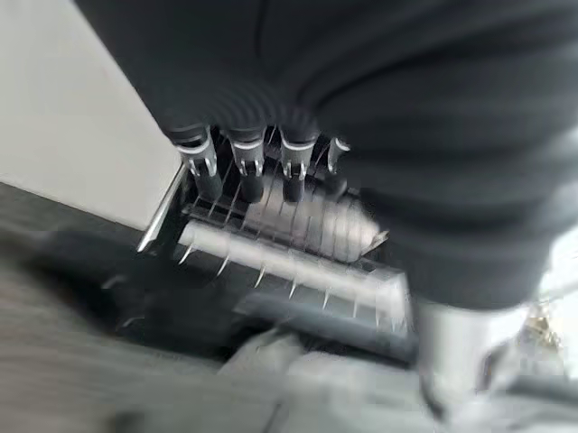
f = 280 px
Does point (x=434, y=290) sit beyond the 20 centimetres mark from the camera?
nope
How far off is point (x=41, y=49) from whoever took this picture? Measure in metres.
0.348 metres
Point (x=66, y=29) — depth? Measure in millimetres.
327 millimetres
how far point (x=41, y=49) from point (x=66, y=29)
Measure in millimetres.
54 millimetres
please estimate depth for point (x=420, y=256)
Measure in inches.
2.9 inches
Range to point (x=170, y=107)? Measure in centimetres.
8.6 centimetres
